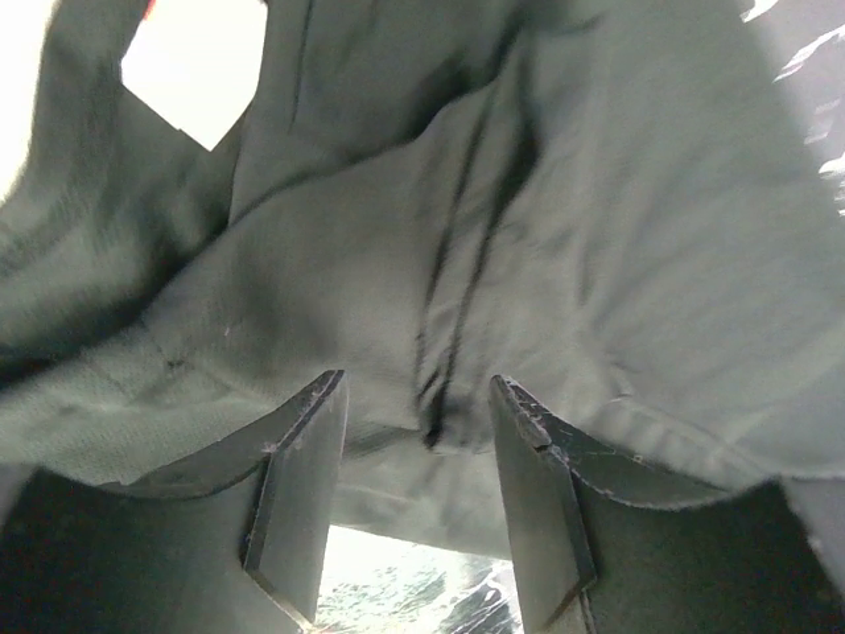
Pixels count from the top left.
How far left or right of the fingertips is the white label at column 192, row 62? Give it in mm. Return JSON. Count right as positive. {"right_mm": -49}
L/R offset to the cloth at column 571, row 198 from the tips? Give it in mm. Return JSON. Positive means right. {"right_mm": 46}
